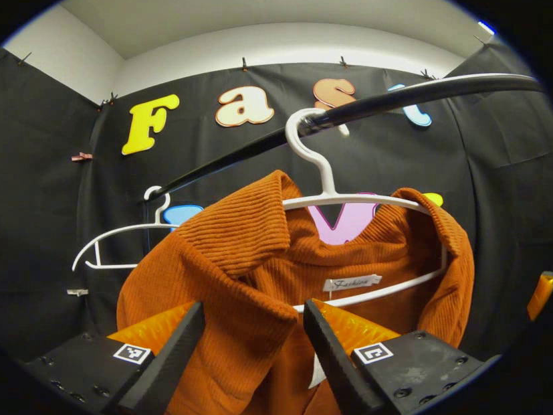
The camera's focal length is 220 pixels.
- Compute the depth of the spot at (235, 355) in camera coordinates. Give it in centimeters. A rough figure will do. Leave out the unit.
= 12
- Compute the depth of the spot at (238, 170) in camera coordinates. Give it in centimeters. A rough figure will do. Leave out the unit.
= 75
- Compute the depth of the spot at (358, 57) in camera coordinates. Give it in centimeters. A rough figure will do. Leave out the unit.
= 90
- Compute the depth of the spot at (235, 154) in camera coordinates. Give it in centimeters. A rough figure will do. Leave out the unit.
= 25
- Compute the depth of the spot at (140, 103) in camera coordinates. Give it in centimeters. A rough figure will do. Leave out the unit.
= 80
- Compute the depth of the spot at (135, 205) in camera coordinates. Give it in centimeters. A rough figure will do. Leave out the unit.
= 72
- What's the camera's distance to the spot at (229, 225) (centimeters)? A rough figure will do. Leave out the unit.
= 14
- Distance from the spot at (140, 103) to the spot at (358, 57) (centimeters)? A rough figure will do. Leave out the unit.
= 126
